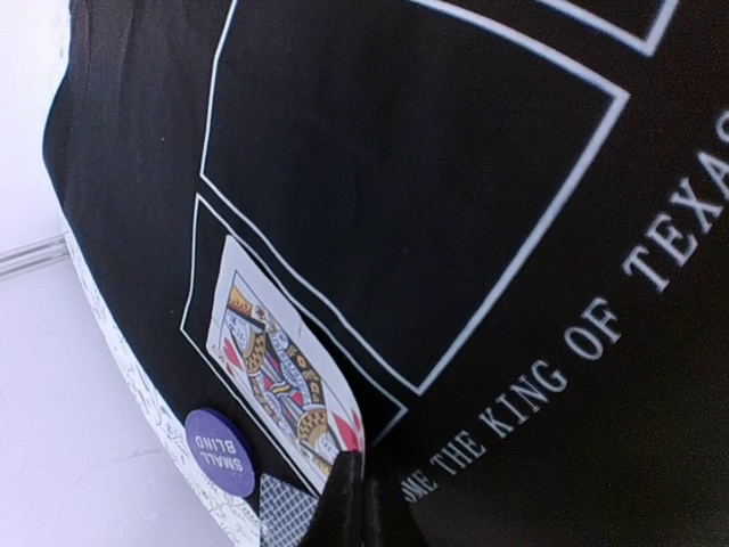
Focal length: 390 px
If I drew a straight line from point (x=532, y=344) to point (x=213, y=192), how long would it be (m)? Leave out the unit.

0.099

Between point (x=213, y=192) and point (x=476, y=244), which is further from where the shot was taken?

point (x=213, y=192)

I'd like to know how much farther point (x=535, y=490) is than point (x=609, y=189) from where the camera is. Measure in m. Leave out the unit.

0.022

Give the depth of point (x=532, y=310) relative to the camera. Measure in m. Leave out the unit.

0.060

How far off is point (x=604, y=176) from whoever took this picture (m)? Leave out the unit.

0.047

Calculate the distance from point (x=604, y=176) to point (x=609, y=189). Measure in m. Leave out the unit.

0.002

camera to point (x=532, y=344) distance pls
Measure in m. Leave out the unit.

0.061

